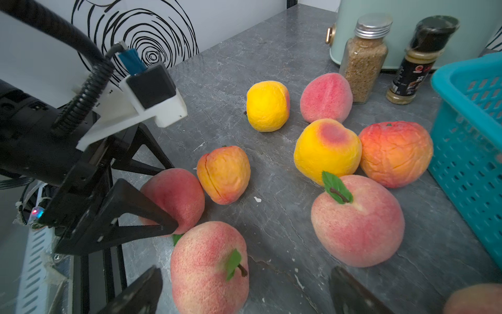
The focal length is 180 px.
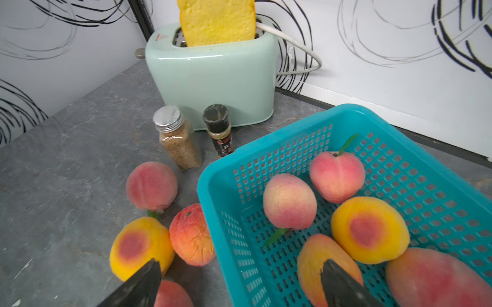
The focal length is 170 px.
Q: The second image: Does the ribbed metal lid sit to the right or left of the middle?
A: left
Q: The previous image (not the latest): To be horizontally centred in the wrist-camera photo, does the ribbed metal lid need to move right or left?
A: left
